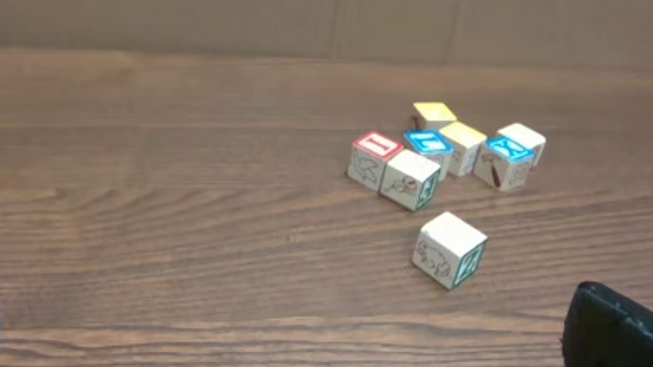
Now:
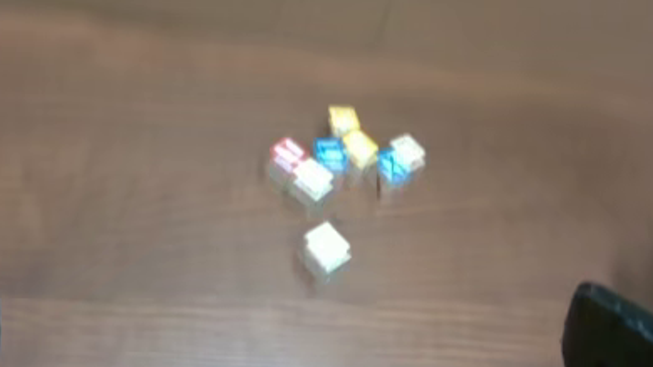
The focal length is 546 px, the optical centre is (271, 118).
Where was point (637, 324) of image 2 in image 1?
on the gripper
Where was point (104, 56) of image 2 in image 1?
[148, 85]
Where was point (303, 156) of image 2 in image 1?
[397, 149]
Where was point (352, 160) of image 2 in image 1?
[458, 149]
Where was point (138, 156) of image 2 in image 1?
[193, 169]
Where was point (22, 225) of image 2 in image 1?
[54, 244]
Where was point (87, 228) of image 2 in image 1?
[136, 244]
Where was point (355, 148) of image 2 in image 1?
[459, 138]
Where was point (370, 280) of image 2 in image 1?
[518, 284]
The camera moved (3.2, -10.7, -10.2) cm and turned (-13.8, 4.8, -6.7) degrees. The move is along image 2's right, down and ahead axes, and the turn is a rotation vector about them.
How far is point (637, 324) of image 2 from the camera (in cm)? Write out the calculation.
In image 1: it moves with the camera, so can't triangulate
Depth ≈ 7.6 cm
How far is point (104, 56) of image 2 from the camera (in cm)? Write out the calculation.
In image 1: (148, 85)
Lens distortion: small
Without the rotation = (148, 85) rotated by (13.8, -4.8, 6.7) degrees = (105, -72)
Parallax in y = -72 - 56 = -128 px
Pixels from centre = -72 - 118 = -190 px
Depth = (focal length · move down - pixels from centre · move ahead) / parallax = (546 · (-10.7) - (-190) · (-10.2)) / (-128) = (-5842.2 - 1938) / (-128) = -7780.2 / (-128) = 60.8 cm
